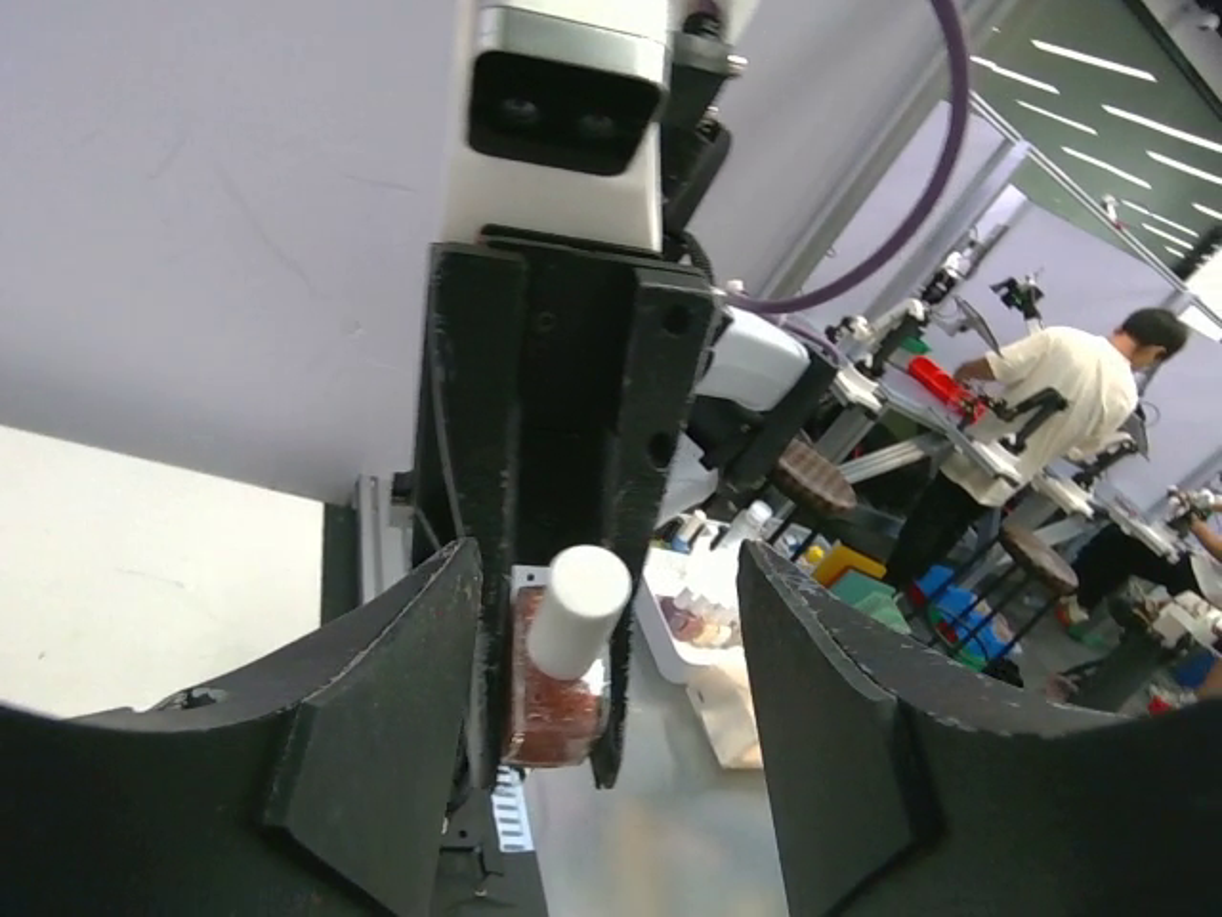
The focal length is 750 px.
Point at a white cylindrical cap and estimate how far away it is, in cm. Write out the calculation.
Pixel: (587, 593)
Endpoints: (542, 597), (612, 629)
Apparent span = √((612 - 542)² + (629 - 597)²) = 77 px
True span ≈ 1.5 cm
Distance = focal length · true span / apparent span = 750 · 1.5 / 77 = 14.6 cm
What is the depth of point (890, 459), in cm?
297.3
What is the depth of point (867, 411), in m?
2.283
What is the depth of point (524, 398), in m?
0.208
